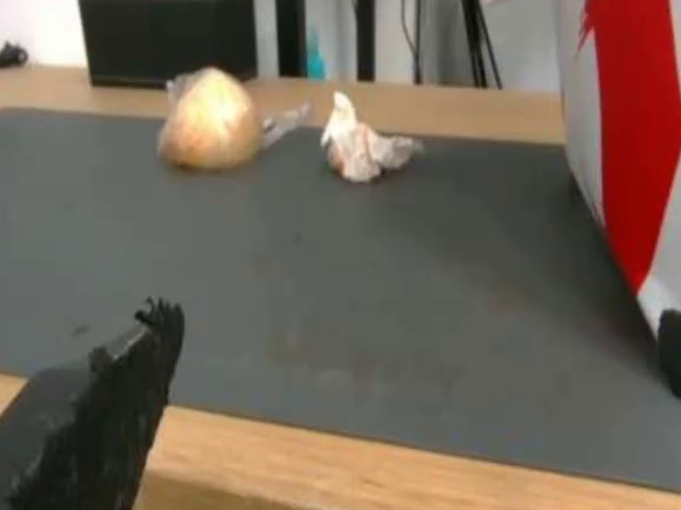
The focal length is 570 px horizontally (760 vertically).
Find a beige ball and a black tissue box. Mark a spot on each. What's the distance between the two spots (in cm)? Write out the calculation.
Beige ball: at (212, 128), depth ≈ 47.6 cm
Black tissue box: at (149, 34), depth ≈ 75.1 cm
Offset in the image plane ≈ 22.8 cm
Depth offset = 75.1 − 47.6 = 27.5 cm
Distance = √(offset in the image plane² + depth offset²) = √(22.8² + 27.5²) = 35.7 cm
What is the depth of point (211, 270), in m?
0.352
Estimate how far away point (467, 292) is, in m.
0.329
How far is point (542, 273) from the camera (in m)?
0.345
